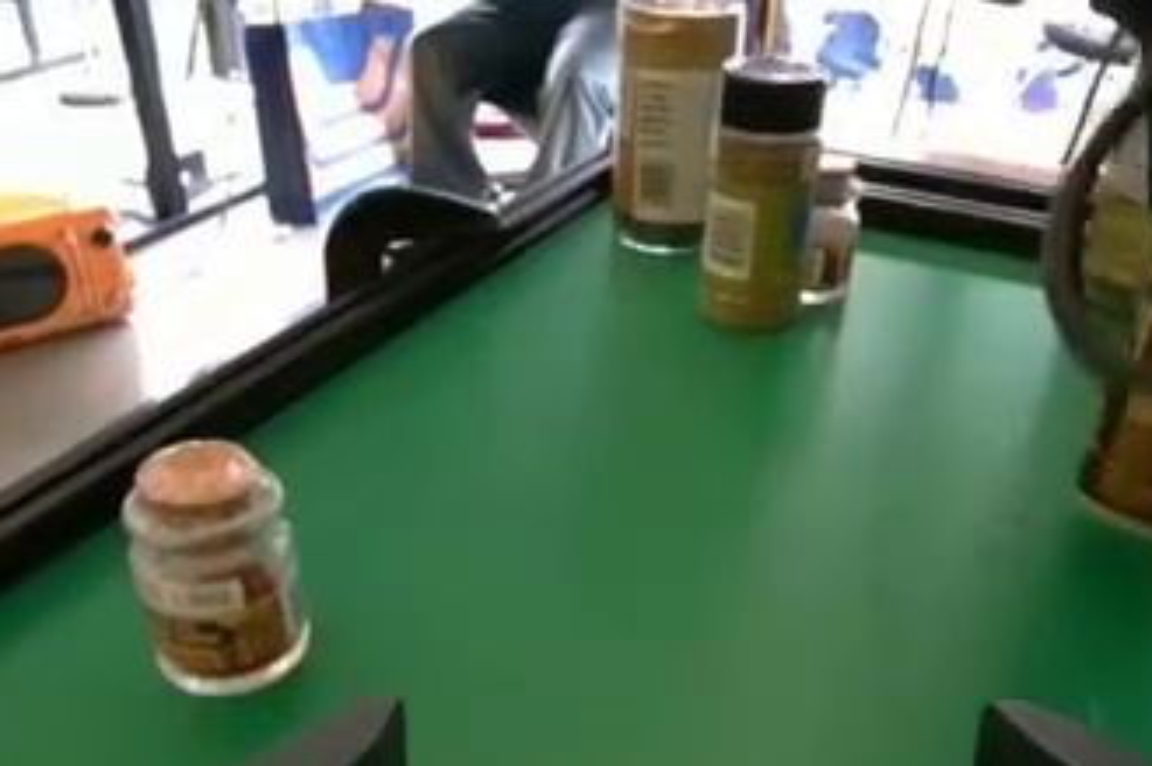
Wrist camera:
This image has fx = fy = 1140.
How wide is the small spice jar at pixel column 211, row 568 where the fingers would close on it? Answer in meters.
Approx. 0.040 meters.
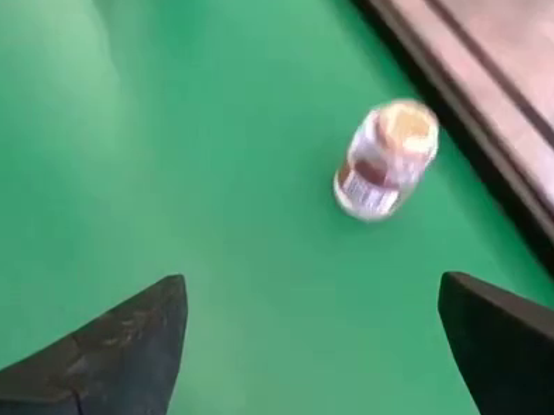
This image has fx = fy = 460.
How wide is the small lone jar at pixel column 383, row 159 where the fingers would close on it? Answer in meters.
Approx. 0.039 meters.
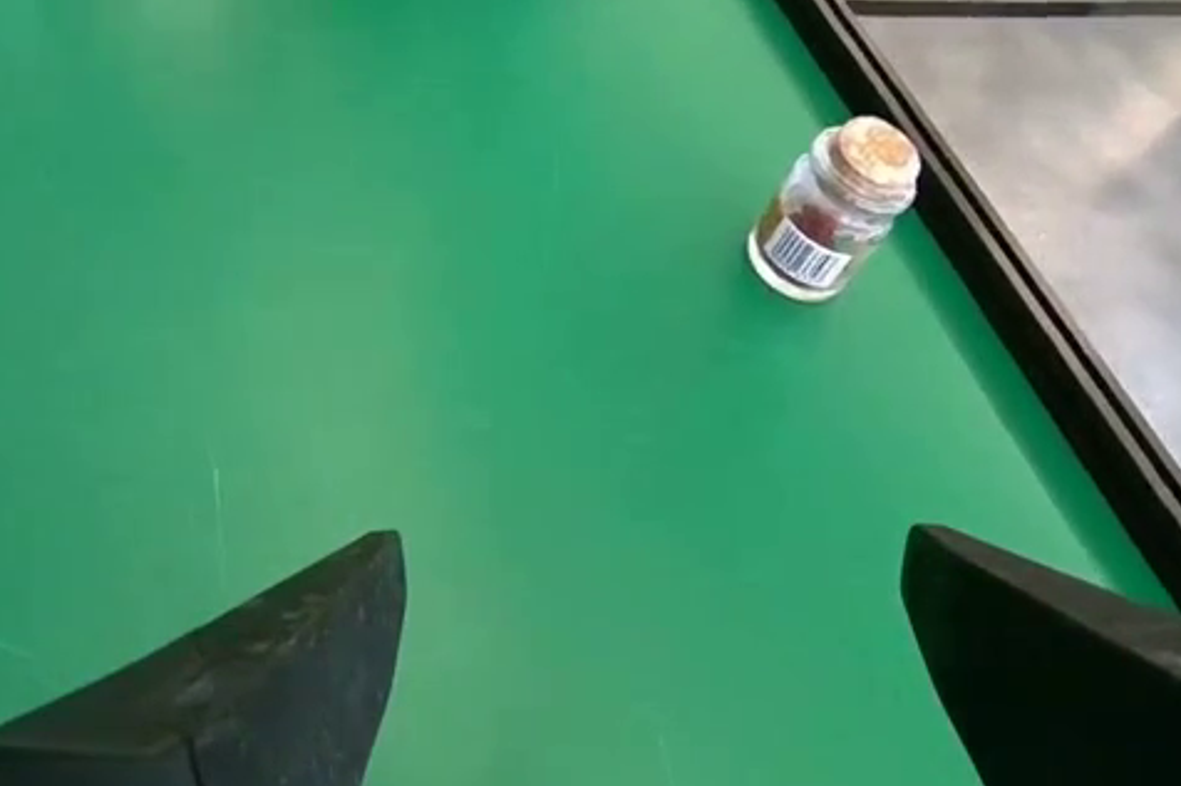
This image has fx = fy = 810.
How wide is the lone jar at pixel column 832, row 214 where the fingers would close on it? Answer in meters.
Approx. 0.039 meters.
